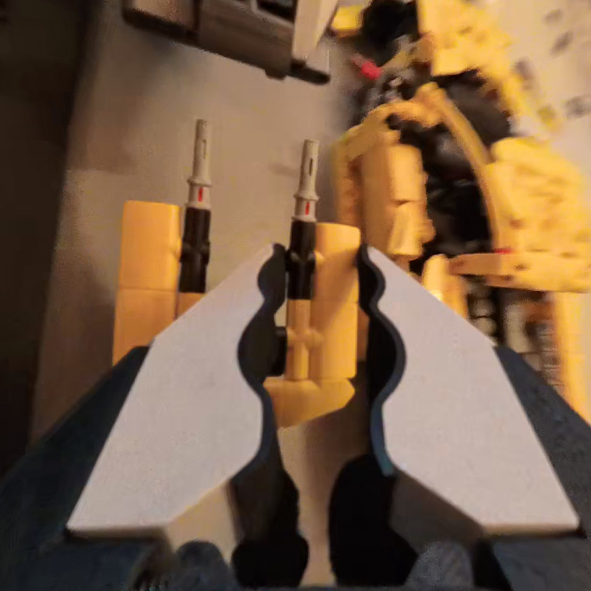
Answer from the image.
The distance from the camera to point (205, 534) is 67 mm.
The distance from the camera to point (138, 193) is 171 mm.
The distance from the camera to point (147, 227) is 130 mm.
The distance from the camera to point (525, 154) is 190 mm.
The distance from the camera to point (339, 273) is 147 mm.
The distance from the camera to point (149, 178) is 175 mm.
